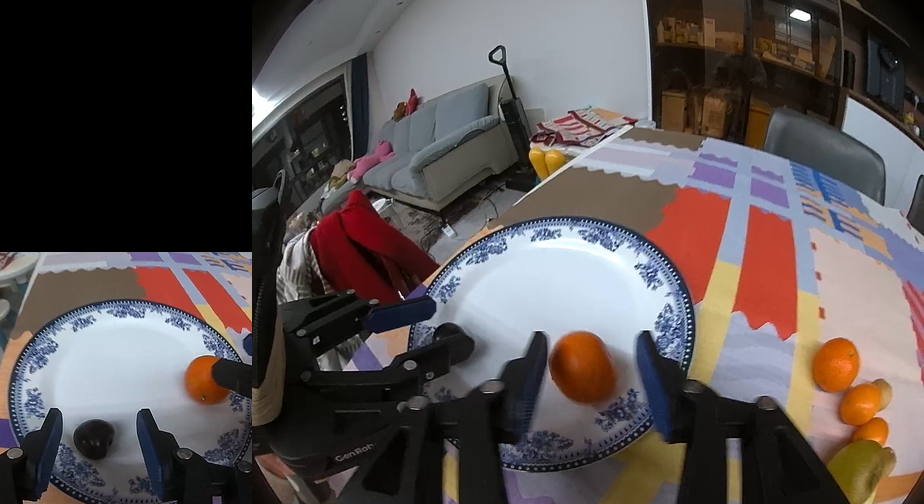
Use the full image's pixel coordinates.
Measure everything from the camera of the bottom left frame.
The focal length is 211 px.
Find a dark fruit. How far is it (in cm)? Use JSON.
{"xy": [94, 439], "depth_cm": 12.7}
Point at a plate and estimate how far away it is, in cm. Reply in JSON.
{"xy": [123, 347], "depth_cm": 20.8}
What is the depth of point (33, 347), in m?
0.198
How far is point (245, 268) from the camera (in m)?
0.388
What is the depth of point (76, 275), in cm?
32.5
